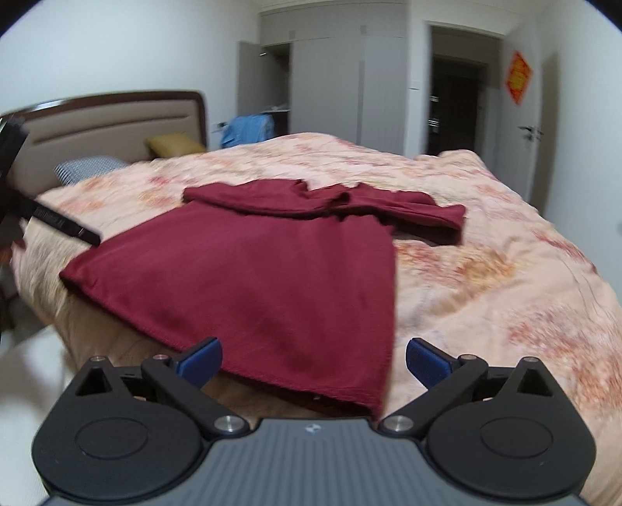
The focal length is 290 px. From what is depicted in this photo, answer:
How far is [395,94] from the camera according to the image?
2.503m

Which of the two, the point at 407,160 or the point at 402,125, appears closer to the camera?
the point at 407,160

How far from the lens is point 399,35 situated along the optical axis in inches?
85.26

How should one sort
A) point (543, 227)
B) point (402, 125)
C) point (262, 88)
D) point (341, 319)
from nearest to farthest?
point (341, 319) < point (543, 227) < point (402, 125) < point (262, 88)

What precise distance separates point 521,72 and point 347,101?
184.8 centimetres

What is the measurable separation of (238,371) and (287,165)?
92.8 centimetres

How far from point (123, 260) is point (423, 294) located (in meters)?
0.346

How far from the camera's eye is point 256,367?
0.186 metres

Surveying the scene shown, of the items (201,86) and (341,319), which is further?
(201,86)

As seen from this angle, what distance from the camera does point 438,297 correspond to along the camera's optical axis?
0.864ft

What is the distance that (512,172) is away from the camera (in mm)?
2035

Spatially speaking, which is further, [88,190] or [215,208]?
[88,190]

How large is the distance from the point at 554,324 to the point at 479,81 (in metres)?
4.736

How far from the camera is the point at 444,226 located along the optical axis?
387mm

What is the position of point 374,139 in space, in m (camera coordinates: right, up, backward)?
(0.650, 1.390, -2.796)

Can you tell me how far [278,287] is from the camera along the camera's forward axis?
256 mm

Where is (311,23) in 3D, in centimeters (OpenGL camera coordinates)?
(-2.6, 282.8, -239.3)

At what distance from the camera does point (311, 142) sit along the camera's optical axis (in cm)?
168.2

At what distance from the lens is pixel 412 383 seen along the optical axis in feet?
0.572

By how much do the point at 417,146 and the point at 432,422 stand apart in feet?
10.270

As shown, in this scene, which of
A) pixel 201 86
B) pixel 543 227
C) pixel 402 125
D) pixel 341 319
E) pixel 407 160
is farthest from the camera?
pixel 402 125

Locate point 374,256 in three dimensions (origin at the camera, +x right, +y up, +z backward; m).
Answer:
(0.062, 0.014, -0.290)

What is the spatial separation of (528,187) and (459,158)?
1.169 metres
